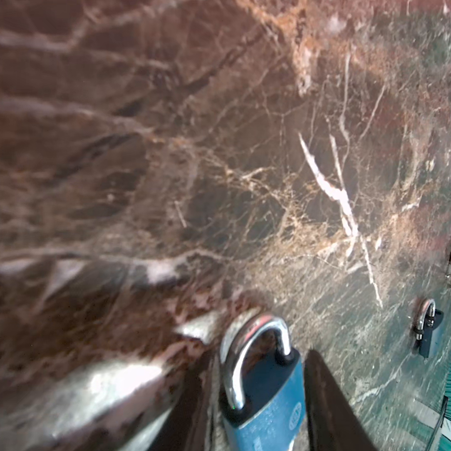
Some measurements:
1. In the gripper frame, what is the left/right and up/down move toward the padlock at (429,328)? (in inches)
right 7.9in, down 7.1in
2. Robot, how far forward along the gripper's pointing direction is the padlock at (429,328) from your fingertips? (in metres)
0.172m
